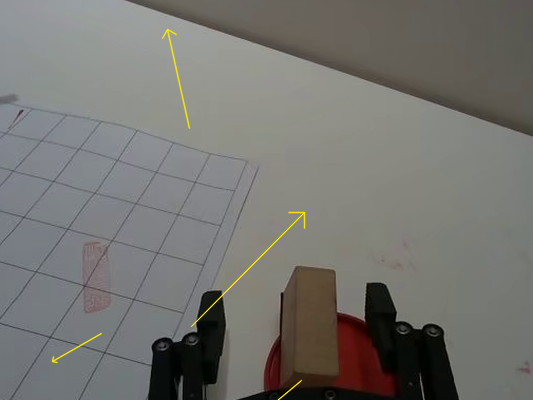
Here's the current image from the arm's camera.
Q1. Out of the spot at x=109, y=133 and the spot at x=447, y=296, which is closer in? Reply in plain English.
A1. Of the spot at x=109, y=133 and the spot at x=447, y=296, the one in front from the camera's view is the spot at x=447, y=296.

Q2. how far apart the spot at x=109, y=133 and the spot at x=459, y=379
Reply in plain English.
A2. The straight-line distance between the spot at x=109, y=133 and the spot at x=459, y=379 is 25.9cm.

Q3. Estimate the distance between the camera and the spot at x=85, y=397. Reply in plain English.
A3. The spot at x=85, y=397 lies at roughly 19.0cm from the camera.

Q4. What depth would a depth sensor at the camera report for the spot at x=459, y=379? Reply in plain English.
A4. The distance from the camera to the spot at x=459, y=379 is 21.3cm.

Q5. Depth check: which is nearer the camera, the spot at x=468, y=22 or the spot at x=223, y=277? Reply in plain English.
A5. Between the spot at x=468, y=22 and the spot at x=223, y=277, the one more in the foreground is the spot at x=223, y=277.

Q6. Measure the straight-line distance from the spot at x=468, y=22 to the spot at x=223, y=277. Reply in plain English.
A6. distance from the spot at x=468, y=22 to the spot at x=223, y=277 is roughly 27.7cm

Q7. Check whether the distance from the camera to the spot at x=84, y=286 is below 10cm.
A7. no

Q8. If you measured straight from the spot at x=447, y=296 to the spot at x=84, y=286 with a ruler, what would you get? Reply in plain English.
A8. distance from the spot at x=447, y=296 to the spot at x=84, y=286 is roughly 20.4cm

